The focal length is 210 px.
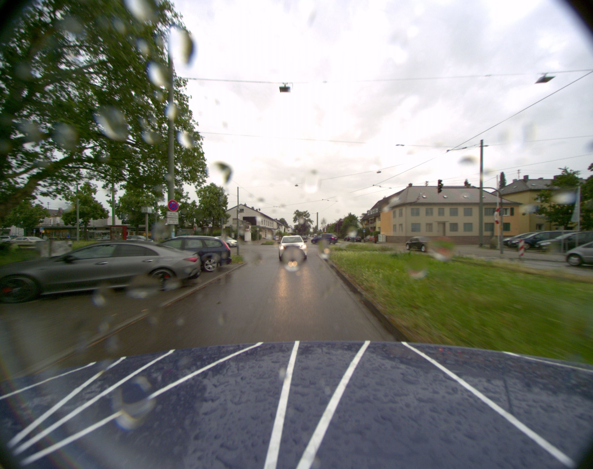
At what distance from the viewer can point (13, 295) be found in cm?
462

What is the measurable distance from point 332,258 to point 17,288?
1101cm

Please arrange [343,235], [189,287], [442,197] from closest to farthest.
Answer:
1. [189,287]
2. [442,197]
3. [343,235]

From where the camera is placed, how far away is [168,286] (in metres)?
5.87

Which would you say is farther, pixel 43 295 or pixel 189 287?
pixel 189 287

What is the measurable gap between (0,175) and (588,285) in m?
22.8

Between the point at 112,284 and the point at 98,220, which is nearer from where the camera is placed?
the point at 112,284

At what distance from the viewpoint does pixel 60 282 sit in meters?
4.93

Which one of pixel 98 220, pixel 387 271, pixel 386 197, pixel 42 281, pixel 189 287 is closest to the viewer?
pixel 42 281

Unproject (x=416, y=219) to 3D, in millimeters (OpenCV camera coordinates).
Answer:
(20318, -2906, 35751)

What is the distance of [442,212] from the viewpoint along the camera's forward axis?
35.8 m

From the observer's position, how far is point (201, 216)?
42098 millimetres

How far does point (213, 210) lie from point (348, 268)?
39.4 meters

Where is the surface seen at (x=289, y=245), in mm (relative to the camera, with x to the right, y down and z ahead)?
(-528, 523, 12993)

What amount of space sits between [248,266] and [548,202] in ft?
169

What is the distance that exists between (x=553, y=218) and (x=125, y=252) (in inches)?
2207

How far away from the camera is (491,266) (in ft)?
30.1

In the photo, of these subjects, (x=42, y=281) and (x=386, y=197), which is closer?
(x=42, y=281)

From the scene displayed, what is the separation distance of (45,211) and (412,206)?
254 feet

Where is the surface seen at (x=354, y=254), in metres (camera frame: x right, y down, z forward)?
(3.18, 1.00, 11.56)

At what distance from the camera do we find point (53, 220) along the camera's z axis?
58394mm

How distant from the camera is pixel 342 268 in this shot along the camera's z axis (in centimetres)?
831

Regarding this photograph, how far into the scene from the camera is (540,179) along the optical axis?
43.7 m
